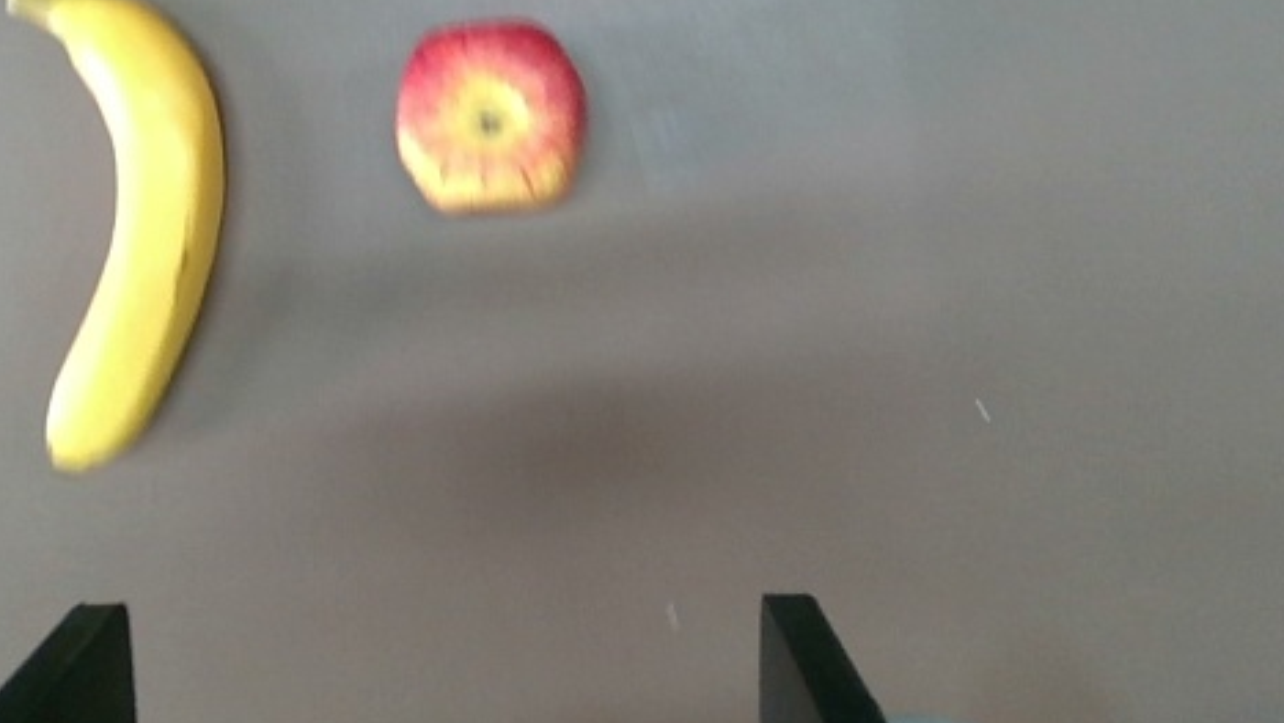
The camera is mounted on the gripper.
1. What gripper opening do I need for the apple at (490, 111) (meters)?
Something like 0.064 m.
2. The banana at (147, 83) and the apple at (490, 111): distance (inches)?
About 5.1 in apart.
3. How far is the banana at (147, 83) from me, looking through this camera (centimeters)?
Depth: 38.9 cm.
